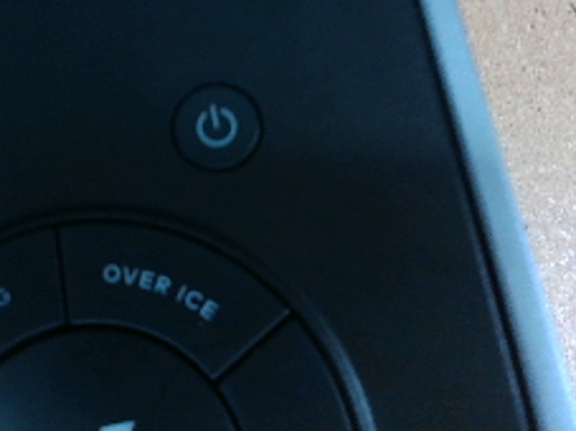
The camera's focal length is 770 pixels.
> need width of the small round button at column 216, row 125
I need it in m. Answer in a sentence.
From the image, the width of the small round button at column 216, row 125 is estimated at 0.011 meters.
